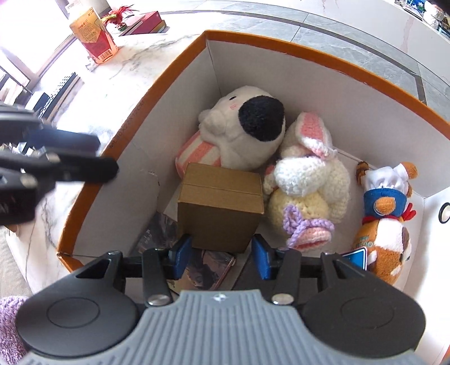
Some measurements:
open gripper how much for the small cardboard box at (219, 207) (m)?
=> 0.044 meters or so.
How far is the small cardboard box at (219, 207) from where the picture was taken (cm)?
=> Approximately 10.5 centimeters.
